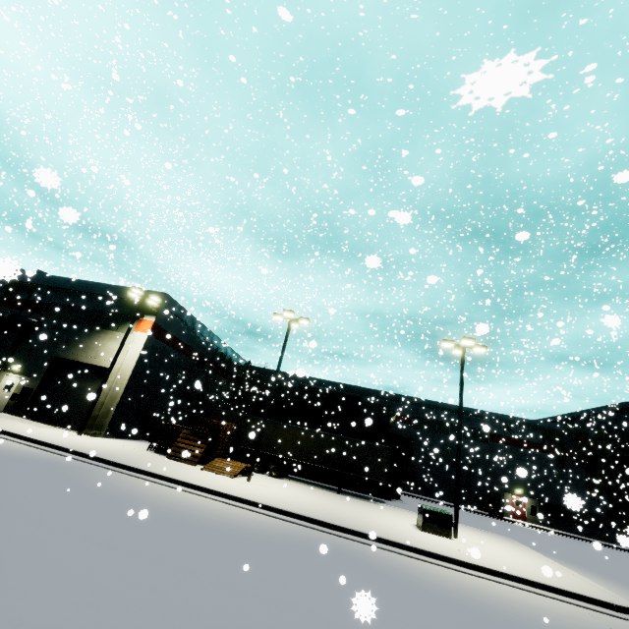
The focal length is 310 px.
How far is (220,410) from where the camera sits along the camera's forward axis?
27.4 m

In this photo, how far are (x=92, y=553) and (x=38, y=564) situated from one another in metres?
0.95

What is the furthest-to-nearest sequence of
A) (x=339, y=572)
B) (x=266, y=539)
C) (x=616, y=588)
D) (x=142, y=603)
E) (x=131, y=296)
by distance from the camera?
1. (x=131, y=296)
2. (x=616, y=588)
3. (x=266, y=539)
4. (x=339, y=572)
5. (x=142, y=603)

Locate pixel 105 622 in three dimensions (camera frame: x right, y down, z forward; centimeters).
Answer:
(-285, 421, 430)

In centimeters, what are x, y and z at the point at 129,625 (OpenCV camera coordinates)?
(-256, 430, 434)

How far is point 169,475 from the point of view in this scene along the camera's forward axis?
44.8ft

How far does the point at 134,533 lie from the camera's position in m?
7.49

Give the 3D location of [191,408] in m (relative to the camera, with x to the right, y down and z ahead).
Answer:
(-12.29, 9.35, 31.33)

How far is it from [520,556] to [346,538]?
29.9 feet

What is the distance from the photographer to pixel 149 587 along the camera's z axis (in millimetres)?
5414

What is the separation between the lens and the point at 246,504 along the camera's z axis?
12609mm

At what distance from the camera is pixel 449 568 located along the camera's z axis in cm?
1072

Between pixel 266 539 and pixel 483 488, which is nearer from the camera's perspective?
pixel 266 539

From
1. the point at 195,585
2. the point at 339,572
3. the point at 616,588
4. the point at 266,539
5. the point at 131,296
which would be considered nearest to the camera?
the point at 195,585

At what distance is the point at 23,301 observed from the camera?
26.6 m

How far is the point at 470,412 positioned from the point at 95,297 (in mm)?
41618

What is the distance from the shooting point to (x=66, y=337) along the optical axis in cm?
2455

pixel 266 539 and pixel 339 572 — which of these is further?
pixel 266 539

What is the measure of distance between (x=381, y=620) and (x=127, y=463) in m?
12.5

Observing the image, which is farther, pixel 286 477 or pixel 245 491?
pixel 286 477

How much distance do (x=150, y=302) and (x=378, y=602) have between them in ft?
75.5

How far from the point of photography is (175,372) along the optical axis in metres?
27.9

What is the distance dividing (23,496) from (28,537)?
2.82 metres
